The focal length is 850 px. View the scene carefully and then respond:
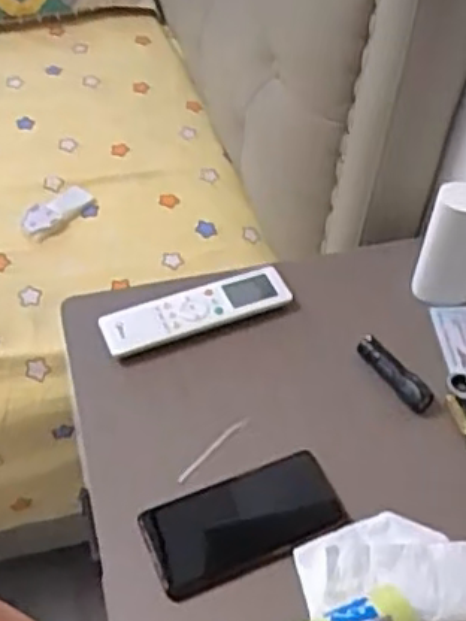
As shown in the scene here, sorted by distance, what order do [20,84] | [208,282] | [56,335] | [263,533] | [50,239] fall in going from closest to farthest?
[263,533] → [208,282] → [56,335] → [50,239] → [20,84]

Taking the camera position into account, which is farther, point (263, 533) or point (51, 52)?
point (51, 52)

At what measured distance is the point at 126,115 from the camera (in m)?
1.35

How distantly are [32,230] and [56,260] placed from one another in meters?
0.06

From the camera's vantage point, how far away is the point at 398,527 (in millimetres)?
729

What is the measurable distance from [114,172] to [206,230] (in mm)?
183

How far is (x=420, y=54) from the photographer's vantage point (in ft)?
2.80

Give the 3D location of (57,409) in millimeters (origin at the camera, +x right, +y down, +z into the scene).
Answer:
(-223, 124, 1101)

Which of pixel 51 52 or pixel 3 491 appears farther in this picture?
pixel 51 52

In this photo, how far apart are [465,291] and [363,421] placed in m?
0.20

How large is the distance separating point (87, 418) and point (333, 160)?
0.43 metres

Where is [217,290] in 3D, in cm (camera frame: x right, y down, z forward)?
(-1.6, -2.2, 86.5)

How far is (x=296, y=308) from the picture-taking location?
2.863 ft

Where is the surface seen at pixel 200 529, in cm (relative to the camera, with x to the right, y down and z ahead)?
(-2.7, 17.9, 72.7)

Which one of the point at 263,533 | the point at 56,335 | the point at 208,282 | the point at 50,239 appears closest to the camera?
the point at 263,533

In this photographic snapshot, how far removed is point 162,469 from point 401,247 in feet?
1.20

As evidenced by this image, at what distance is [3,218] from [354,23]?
1.943ft

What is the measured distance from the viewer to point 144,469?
0.77 meters

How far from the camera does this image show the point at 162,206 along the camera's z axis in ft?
4.08

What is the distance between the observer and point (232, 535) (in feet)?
2.37

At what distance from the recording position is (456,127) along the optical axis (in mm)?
873

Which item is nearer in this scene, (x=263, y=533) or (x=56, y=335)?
(x=263, y=533)

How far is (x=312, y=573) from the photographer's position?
2.287 feet
